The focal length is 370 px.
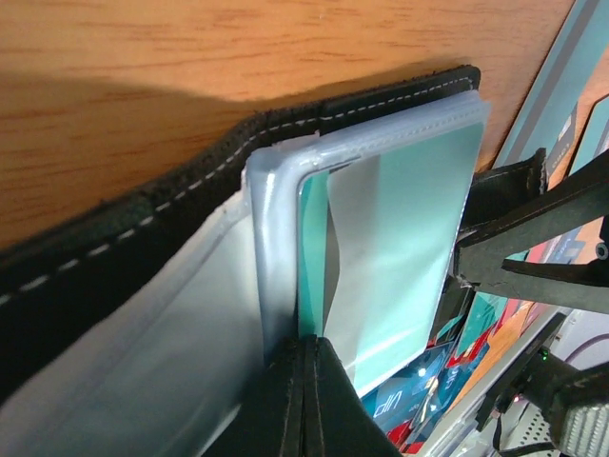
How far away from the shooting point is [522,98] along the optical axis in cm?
13.2

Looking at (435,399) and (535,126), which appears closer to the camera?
(535,126)

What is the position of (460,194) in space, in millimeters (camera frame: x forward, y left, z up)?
(100, -43, 8)

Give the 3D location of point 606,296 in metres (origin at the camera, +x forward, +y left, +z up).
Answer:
(0.125, -0.103, -0.024)

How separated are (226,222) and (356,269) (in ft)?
0.119

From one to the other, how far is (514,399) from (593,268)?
14.63 inches

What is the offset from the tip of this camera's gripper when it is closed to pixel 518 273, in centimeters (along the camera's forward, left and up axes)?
(2.6, -7.0, 1.8)

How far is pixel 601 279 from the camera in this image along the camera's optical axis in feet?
0.422

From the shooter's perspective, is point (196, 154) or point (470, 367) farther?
point (470, 367)

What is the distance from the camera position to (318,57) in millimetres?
68

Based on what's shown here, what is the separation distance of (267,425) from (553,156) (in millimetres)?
192

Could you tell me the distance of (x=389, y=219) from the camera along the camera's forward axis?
0.281 ft

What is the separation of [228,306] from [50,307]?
28 mm

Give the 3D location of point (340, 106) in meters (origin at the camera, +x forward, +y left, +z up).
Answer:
(0.071, -0.007, 0.023)

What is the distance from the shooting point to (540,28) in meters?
0.118

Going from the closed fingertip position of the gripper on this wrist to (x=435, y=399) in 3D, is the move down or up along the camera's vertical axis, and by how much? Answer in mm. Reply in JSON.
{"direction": "down", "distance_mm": 75}

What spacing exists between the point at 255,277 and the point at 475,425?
1.422 feet

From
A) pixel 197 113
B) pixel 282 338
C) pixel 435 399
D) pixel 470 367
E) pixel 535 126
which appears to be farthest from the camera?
pixel 470 367

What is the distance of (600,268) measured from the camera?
0.440 ft

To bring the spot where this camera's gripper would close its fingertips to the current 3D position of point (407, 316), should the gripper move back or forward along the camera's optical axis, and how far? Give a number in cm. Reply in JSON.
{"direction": "forward", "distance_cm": 2.2}

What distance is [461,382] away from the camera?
26.1cm

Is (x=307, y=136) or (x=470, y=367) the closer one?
(x=307, y=136)

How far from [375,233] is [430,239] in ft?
0.083

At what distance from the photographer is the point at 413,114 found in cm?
8.0

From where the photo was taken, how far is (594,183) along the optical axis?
10.8 centimetres

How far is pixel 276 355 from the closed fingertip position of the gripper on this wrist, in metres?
0.015

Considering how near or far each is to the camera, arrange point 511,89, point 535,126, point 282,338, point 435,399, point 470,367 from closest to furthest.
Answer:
point 282,338 < point 511,89 < point 535,126 < point 435,399 < point 470,367
